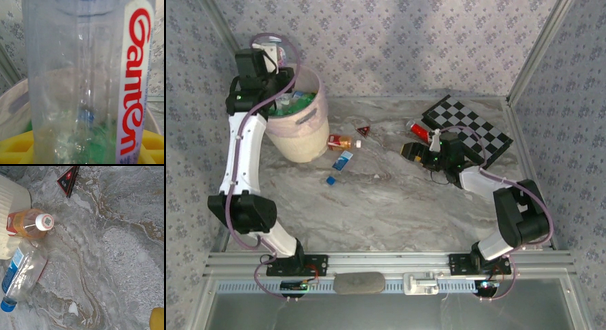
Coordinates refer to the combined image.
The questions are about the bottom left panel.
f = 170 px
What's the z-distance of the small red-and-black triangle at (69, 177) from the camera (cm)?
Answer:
32
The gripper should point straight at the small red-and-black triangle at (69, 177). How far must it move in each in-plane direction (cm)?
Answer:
right 1 / up 6
